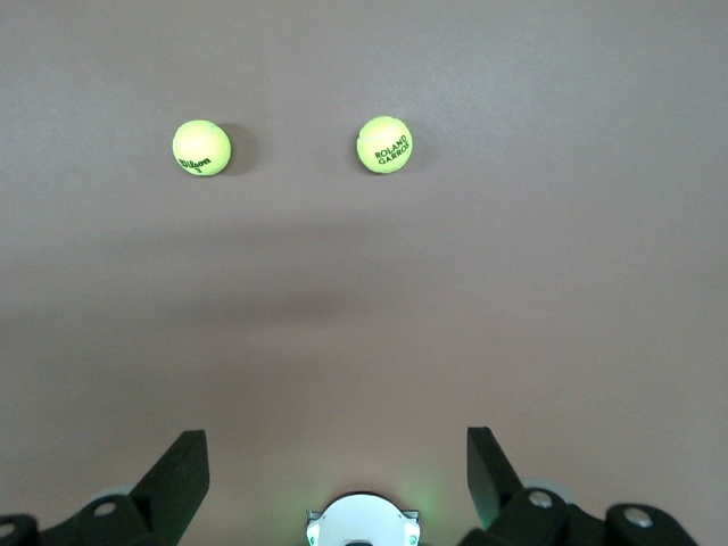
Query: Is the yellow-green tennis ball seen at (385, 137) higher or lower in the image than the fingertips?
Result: higher
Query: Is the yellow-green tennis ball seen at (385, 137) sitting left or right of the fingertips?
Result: right
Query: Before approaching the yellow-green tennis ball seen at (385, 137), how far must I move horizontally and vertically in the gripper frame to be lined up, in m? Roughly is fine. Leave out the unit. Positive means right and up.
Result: [0.04, 0.18]
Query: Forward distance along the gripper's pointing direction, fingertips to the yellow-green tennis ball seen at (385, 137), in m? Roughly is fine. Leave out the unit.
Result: 0.37
